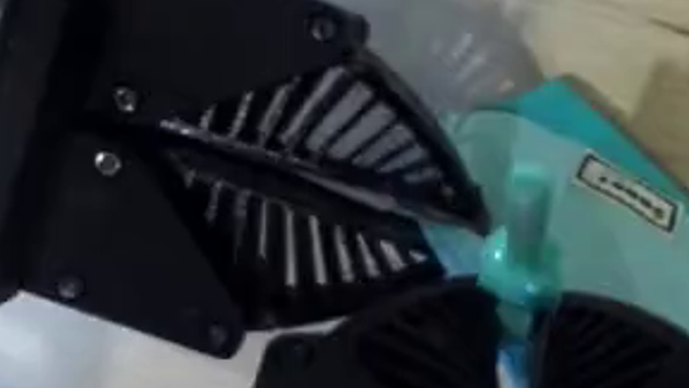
[request] please estimate depth for the spot at pixel (345, 92)
In mm, please.
[reply] Estimated at 205 millimetres.
[request] Would you say the spot at pixel (644, 94) is behind the spot at pixel (106, 295), depth-wise, from the camera's view? Reply YES or NO.
[reply] YES
[request] Depth of the spot at pixel (29, 346) from the viewer (mm)?
[reply] That's 400 millimetres.
[request] depth of the spot at pixel (455, 111)
In mm, please.
[reply] 312 millimetres or so.
[request] Calculate the distance from the spot at pixel (29, 346) to the spot at pixel (455, 111). In mm, please.
[reply] Estimated: 214 millimetres.
[request] Looking at this photo, what's the depth of the spot at pixel (106, 118) (mm)?
[reply] The camera is 207 millimetres from the spot at pixel (106, 118).
[request] Range to the spot at pixel (293, 235) (mm)?
[reply] I'd estimate 219 millimetres.
